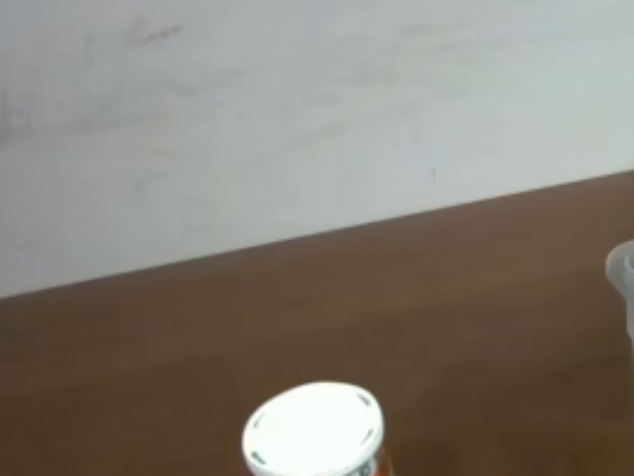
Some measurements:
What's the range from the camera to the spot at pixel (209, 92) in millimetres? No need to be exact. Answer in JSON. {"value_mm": 595}
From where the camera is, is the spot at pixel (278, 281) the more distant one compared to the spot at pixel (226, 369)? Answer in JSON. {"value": true}
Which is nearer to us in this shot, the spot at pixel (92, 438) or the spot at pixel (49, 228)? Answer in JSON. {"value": "spot at pixel (92, 438)"}
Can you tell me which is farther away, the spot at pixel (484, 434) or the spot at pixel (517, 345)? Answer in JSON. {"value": "spot at pixel (517, 345)"}
